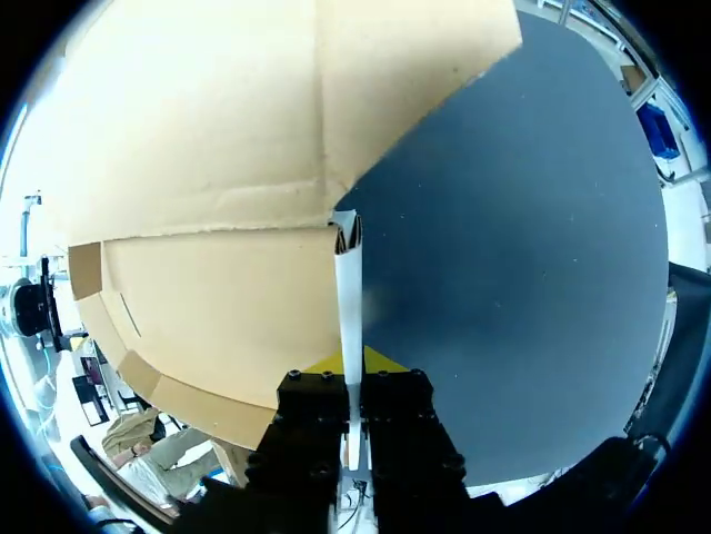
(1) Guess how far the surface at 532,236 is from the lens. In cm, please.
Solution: 15.1 cm
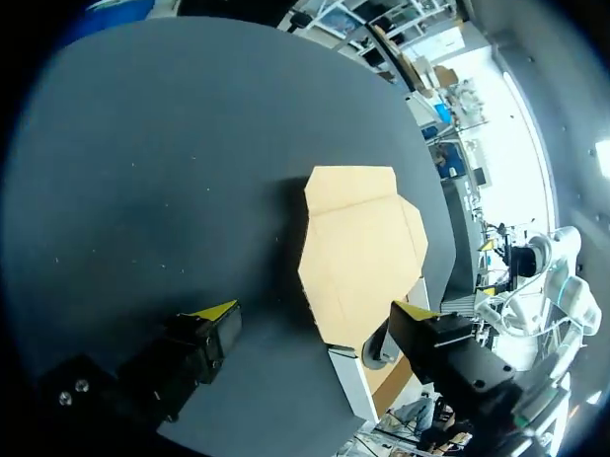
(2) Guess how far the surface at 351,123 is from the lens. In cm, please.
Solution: 31.1 cm
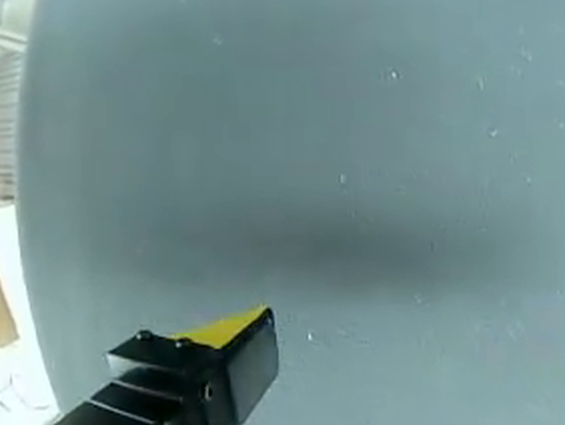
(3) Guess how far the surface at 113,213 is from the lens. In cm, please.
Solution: 18.2 cm
